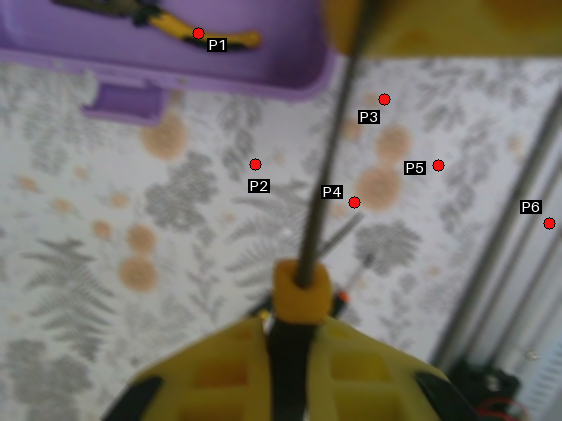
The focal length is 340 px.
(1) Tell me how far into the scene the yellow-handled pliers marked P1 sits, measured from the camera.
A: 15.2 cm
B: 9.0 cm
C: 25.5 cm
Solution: C
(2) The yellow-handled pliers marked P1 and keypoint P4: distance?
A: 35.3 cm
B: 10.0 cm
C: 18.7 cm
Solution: C
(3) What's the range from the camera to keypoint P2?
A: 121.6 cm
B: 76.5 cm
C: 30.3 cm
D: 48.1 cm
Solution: C
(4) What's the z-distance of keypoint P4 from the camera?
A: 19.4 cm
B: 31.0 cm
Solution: B
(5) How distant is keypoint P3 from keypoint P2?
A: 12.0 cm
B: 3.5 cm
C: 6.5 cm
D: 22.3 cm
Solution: A
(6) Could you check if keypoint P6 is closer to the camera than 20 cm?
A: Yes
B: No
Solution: B
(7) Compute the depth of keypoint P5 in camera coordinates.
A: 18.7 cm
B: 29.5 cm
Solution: B
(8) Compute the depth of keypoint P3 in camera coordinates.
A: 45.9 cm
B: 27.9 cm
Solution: B
